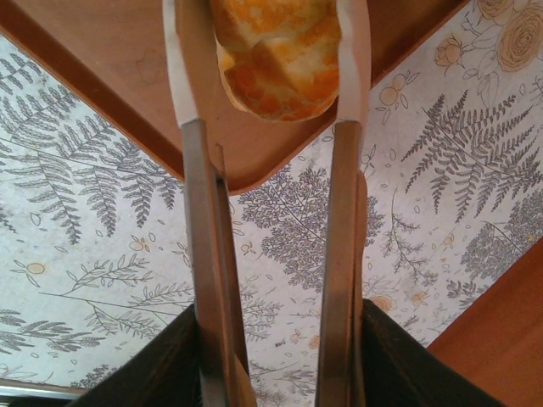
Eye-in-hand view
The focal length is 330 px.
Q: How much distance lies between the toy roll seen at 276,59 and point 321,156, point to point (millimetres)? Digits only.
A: 89
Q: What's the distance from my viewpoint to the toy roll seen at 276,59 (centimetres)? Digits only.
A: 12.8
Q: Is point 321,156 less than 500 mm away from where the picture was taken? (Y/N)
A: Y
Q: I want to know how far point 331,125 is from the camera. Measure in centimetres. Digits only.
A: 20.0
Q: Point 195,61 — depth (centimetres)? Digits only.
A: 9.9
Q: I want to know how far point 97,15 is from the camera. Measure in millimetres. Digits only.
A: 138
